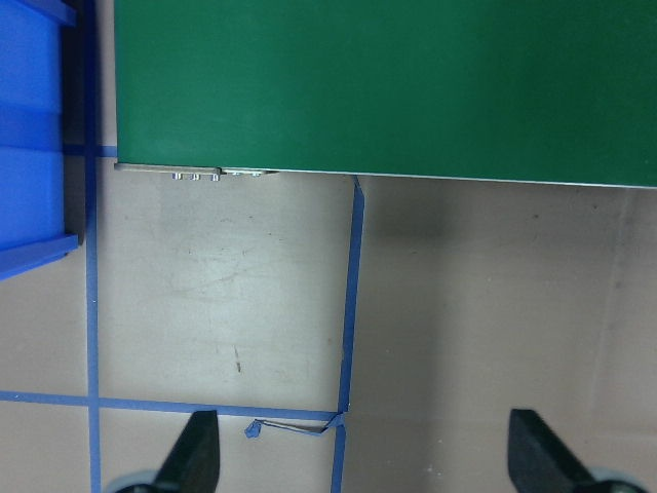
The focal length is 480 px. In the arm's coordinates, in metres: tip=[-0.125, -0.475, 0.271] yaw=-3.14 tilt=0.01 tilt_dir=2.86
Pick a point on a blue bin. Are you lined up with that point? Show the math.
Blue bin: at (33, 238)
Where the gripper would land: (345, 275)
Gap right in the picture ~ -0.251 m
Gap up in the picture ~ 0.044 m
Picture right, in the arm's axes = (cos(yaw), sin(yaw)) = (cos(-3.14), sin(-3.14)) = (-1.000, -0.002)
Picture up, in the arm's axes = (-sin(yaw), cos(yaw)) = (0.002, -1.000)
Move = gap right * picture right + gap up * picture up = -0.251 * (-1.000, -0.002) + 0.044 * (0.002, -1.000) = (0.251, -0.043) m
Target = tip + move = (-0.125, -0.475) + (0.251, -0.043) = (0.126, -0.518) m
Distance to move = sqrt(0.251**2 + (-0.043)**2) = 0.255 m
Lined up (within 0.02 m)? 0.255 >= 0.02, so no
